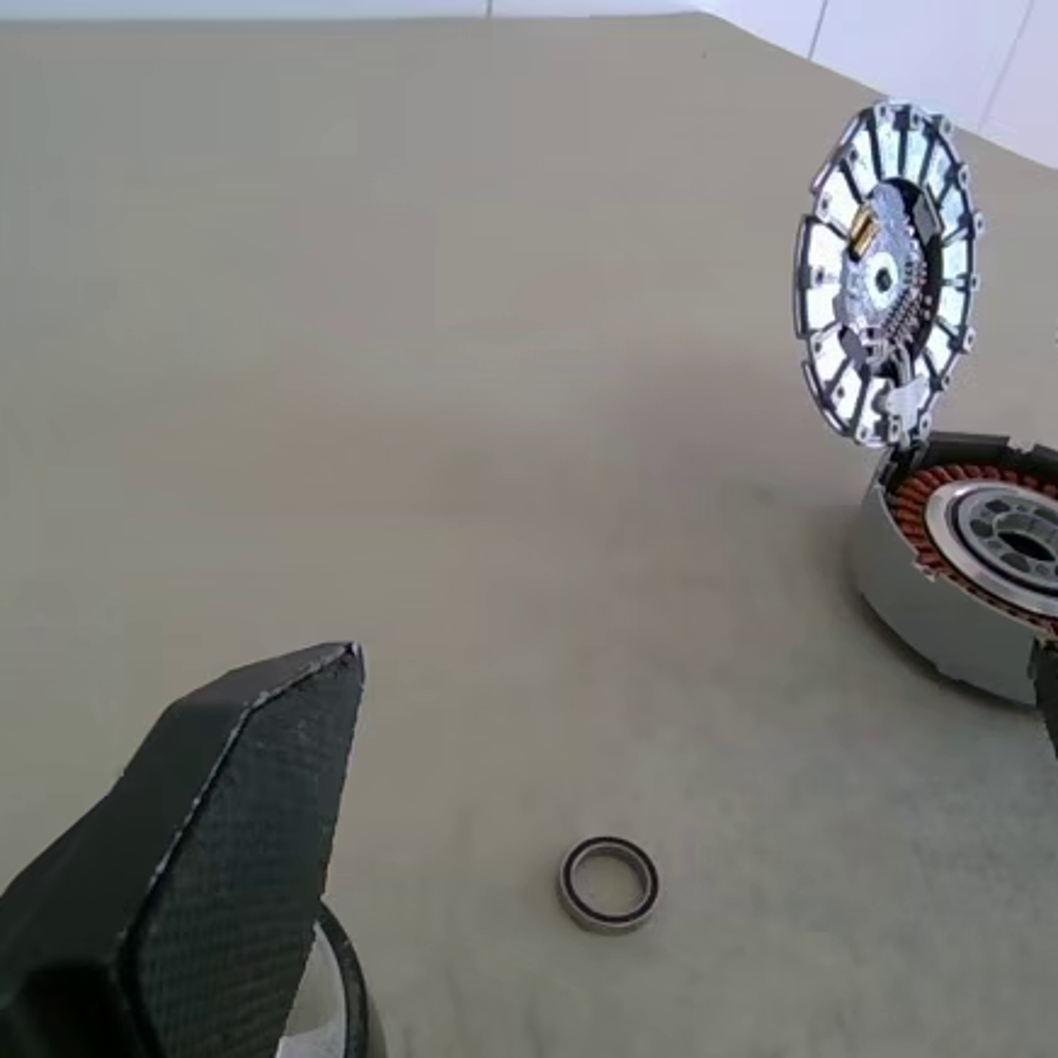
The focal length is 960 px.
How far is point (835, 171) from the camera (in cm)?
23.0
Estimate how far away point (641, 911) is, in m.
0.182
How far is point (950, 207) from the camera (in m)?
0.270
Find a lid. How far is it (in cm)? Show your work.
Position in the image: (889, 231)
Edge pixels: (871, 446), (900, 105)
Size in pixels = sqrt((900 - 871)^2 + (446 - 105)^2) = 342 px
Actual size: about 8.8 cm
Depth = focal length * actual size / size in pixels = 960 * 8.8 / 342 = 24.7 cm
